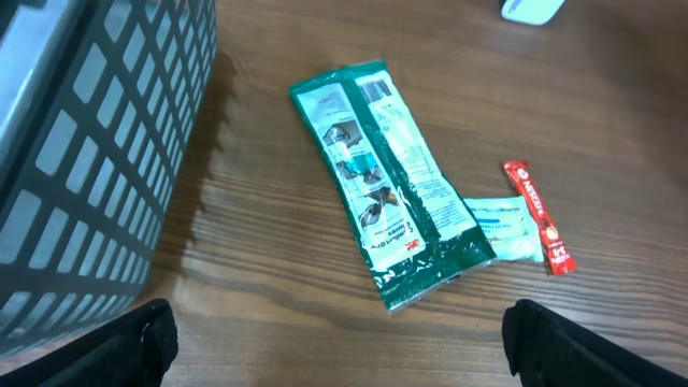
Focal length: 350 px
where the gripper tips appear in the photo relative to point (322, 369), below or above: Above
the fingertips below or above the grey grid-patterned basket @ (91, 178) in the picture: Below
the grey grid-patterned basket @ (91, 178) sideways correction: Left by 5.5 inches
